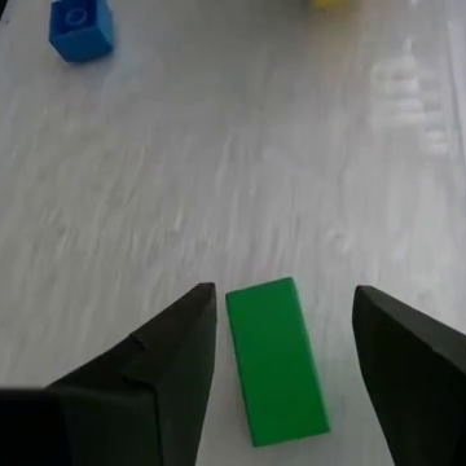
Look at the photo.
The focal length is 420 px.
Operator: camera to the long green plastic brick at pixel (276, 360) distance pls
Round it.
Robot: roughly 16 centimeters
